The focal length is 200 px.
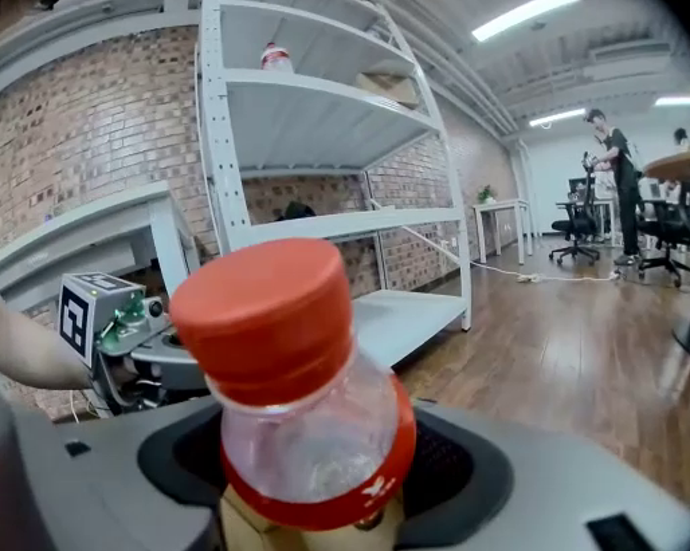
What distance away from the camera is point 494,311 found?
1123 mm

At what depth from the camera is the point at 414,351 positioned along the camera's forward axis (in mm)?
893

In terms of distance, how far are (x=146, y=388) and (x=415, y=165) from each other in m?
2.102

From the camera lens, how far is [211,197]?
79.5 centimetres

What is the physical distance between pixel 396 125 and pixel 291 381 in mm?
990

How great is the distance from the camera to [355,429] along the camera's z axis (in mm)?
63

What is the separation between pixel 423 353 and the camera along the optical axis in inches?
34.06

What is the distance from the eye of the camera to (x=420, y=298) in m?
1.075

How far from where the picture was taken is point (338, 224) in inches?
19.12

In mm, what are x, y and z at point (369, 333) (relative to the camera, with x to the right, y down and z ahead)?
(100, 225, 775)

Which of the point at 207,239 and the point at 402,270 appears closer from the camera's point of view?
the point at 207,239

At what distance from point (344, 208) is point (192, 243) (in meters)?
0.890

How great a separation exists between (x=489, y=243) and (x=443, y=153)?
2.509 meters

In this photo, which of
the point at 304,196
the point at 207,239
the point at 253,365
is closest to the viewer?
the point at 253,365

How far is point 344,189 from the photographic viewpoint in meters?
1.271

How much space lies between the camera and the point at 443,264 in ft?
6.323

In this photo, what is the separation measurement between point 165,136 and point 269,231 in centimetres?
99.4

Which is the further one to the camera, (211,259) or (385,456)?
(211,259)

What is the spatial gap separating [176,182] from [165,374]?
3.426ft

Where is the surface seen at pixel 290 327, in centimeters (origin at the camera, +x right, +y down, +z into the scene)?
(-1.4, 1.3, 4.9)

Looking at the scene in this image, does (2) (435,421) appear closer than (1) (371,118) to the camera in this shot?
Yes

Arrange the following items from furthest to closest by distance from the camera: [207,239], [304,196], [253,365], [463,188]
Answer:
1. [463,188]
2. [304,196]
3. [207,239]
4. [253,365]

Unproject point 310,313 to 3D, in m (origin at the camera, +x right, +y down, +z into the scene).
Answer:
(-0.009, 0.010, 0.052)
